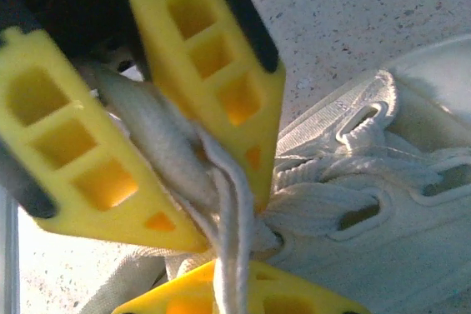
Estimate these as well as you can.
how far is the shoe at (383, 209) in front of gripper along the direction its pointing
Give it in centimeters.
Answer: approx. 1.8 cm
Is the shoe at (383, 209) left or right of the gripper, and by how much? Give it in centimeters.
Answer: right 4.6 cm
